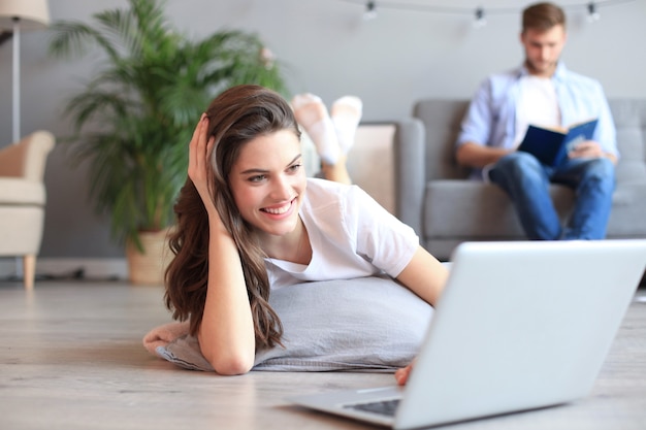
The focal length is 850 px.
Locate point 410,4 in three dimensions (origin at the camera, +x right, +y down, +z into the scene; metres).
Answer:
(0.44, -1.06, 4.29)

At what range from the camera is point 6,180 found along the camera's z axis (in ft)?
12.1

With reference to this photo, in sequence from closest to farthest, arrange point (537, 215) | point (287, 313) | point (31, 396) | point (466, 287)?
1. point (466, 287)
2. point (31, 396)
3. point (287, 313)
4. point (537, 215)

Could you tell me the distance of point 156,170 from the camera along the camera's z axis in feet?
13.5

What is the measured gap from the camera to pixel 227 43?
171 inches

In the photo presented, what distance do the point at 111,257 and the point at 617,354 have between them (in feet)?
11.0

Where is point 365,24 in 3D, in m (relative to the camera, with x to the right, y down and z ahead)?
(0.22, -0.97, 4.32)

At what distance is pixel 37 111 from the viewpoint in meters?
4.70

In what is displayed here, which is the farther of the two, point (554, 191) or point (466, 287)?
point (554, 191)

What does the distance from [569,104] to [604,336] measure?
104 inches

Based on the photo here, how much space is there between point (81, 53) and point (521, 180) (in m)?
2.61

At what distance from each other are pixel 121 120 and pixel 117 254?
900mm

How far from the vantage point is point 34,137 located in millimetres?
3941

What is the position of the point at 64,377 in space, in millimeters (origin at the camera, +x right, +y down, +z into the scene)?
(-461, 291, 1522)

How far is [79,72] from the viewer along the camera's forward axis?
4.63 meters

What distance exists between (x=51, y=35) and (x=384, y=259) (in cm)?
355

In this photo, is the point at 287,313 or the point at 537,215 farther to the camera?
the point at 537,215

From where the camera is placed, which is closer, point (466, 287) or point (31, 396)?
point (466, 287)

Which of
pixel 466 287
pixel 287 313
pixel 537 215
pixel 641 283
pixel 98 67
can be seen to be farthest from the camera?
pixel 98 67

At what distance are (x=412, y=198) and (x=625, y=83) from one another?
144 cm

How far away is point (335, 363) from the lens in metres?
1.59

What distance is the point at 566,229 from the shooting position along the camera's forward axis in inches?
123

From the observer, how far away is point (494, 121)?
374cm
